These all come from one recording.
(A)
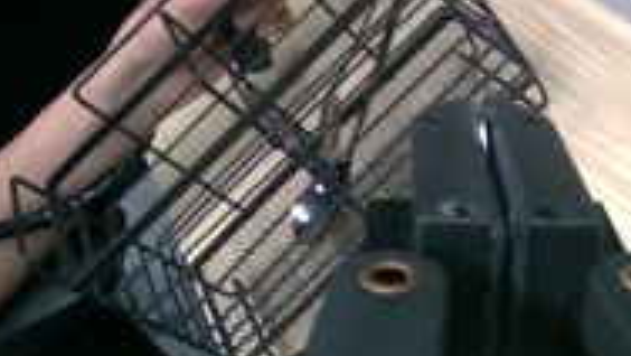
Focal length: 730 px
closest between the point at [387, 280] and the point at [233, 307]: the point at [387, 280]
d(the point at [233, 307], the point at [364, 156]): 109 mm
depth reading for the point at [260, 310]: 406 mm
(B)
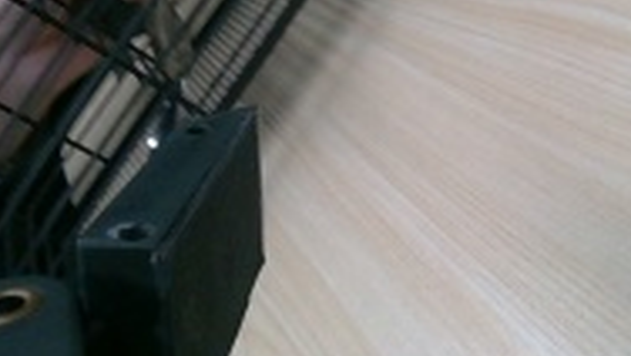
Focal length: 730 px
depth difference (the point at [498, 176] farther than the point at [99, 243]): 142 mm
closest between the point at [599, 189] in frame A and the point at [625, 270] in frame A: the point at [625, 270] in frame A
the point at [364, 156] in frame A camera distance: 417 mm
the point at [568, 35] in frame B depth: 214 mm
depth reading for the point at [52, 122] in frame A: 459 mm
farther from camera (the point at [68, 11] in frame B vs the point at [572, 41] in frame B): the point at [68, 11] in frame B
